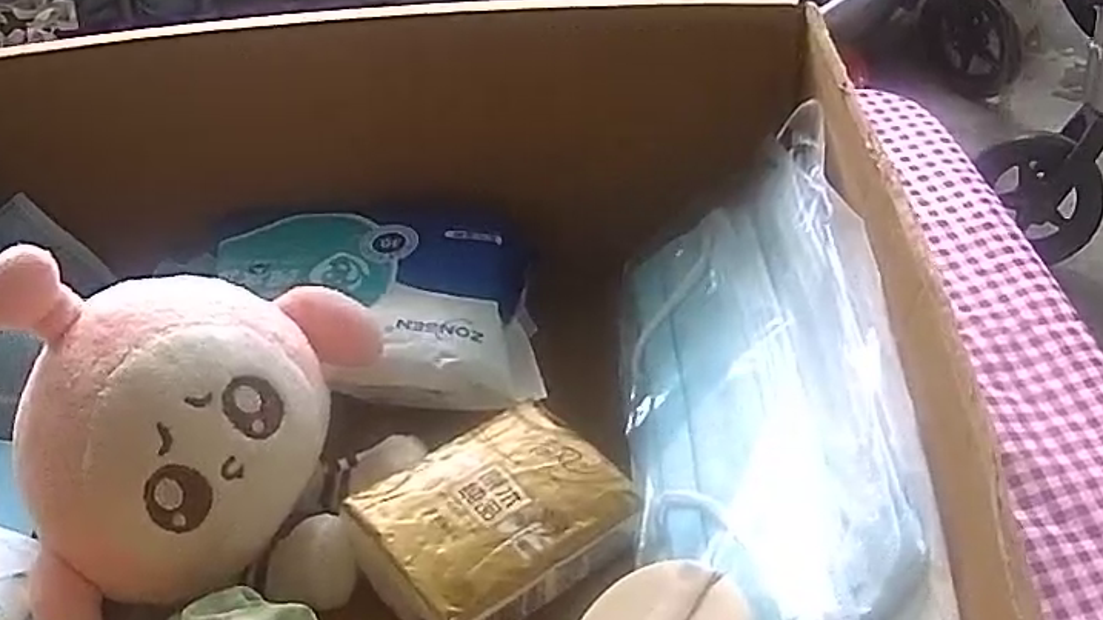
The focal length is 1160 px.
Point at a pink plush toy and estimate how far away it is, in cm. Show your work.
Position in the image: (168, 446)
Edges: (131, 605), (181, 275)
Size in pixels = √((181 - 131)² + (605 - 275)²) = 334 px
Actual size ≈ 9.8 cm
Depth = focal length × actual size / size in pixels = 1160 × 9.8 / 334 = 34.0 cm
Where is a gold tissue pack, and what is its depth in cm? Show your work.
Position in the image: (489, 517)
Edges: (375, 591), (596, 448)
Size in pixels = √((596 - 375)² + (591 - 448)²) = 263 px
Actual size ≈ 7.9 cm
Depth = focal length × actual size / size in pixels = 1160 × 7.9 / 263 = 34.8 cm
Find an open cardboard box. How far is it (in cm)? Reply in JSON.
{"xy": [373, 63], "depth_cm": 40.5}
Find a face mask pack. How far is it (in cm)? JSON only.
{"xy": [760, 388], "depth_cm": 32.8}
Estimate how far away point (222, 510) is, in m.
0.321
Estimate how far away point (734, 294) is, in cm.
36.2
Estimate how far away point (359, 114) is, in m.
0.419
